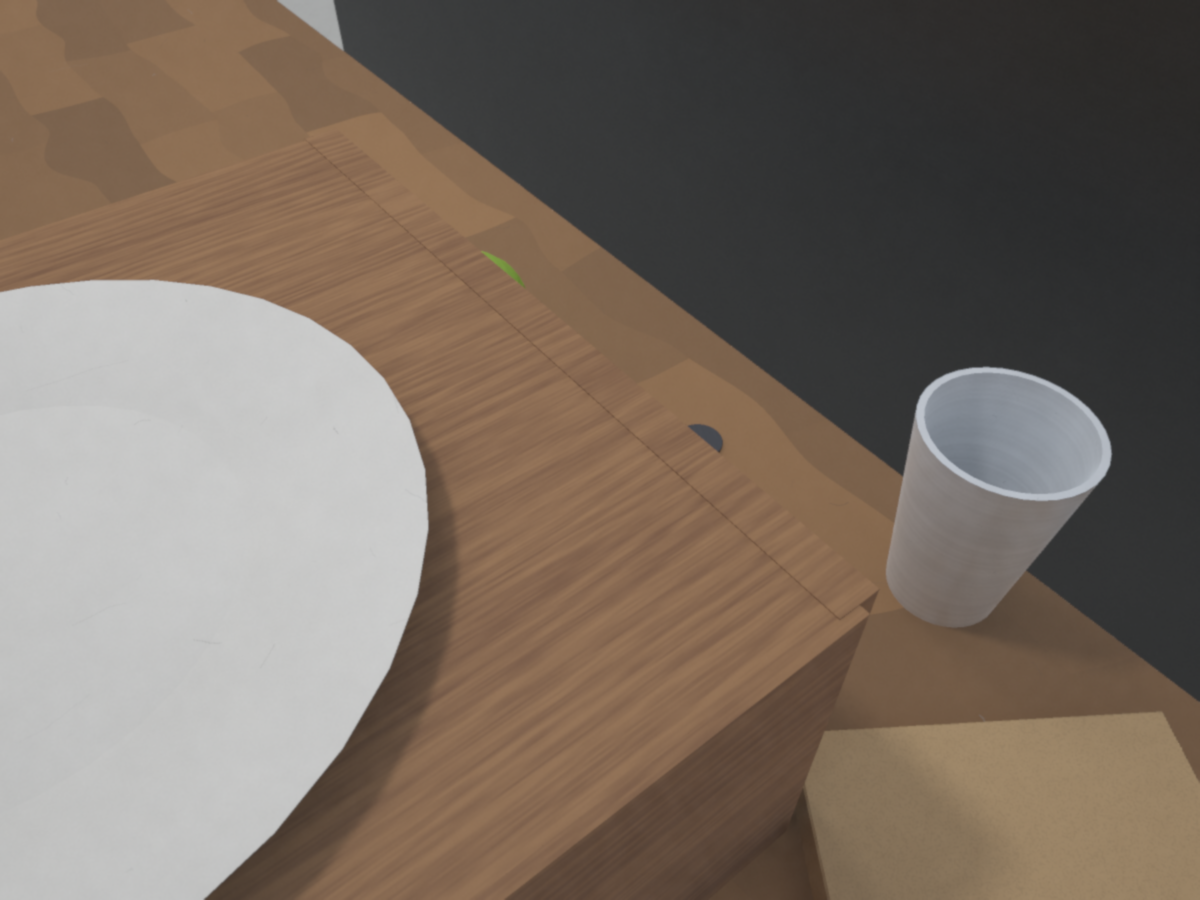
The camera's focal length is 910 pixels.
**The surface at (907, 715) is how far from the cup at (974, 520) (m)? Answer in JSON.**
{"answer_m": 0.091}

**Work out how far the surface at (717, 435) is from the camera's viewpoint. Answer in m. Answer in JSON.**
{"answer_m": 0.487}

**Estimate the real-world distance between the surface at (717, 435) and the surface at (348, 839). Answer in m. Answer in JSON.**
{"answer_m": 0.326}

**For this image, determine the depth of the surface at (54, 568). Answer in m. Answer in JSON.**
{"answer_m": 0.243}

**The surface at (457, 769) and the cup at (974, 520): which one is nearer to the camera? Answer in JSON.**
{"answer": "surface at (457, 769)"}

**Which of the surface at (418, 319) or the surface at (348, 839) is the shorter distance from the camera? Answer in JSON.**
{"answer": "surface at (348, 839)"}

